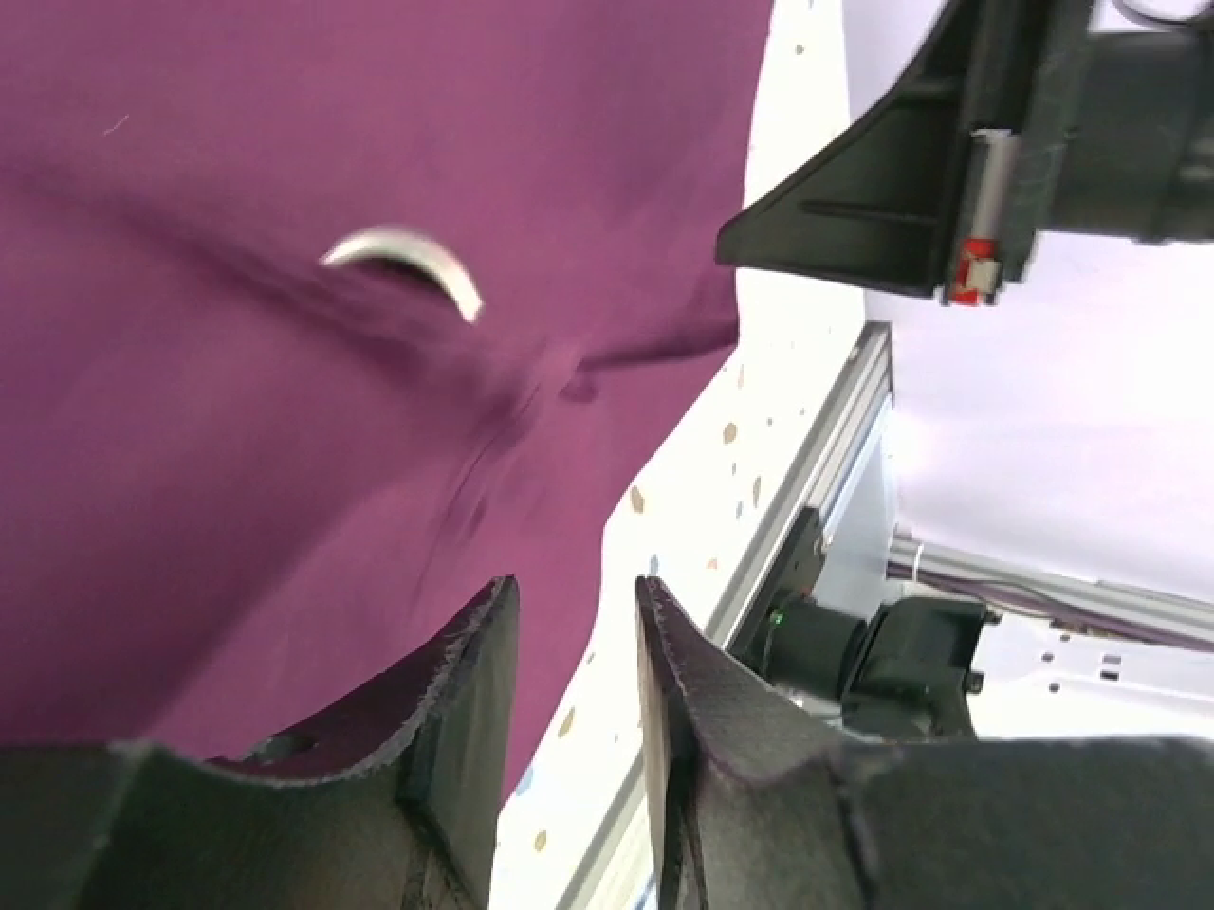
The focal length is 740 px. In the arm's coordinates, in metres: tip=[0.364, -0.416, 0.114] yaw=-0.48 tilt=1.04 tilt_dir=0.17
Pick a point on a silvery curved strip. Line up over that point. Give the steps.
Silvery curved strip: pixel (412, 245)
Going straight down, the gripper lands at: (292, 486)
Offset right in the image ≈ 0.045 m
Offset up in the image ≈ 0.064 m
Image right, in the arm's axes = (cos(yaw), sin(yaw)) = (cos(-0.48), sin(-0.48)) = (0.887, -0.462)
Image up, in the arm's axes = (-sin(yaw), cos(yaw)) = (0.462, 0.887)
Move = offset right × image right + offset up × image up = 0.045 × (0.887, -0.462) + 0.064 × (0.462, 0.887) = (0.069, 0.036) m
Goal = tip + move = (0.364, -0.416) + (0.069, 0.036) = (0.433, -0.380) m
Distance to move = √(0.069² + 0.036²) = 0.078 m
Lined up before moving (within 0.02 m)? 0.078 ≥ 0.02, so no
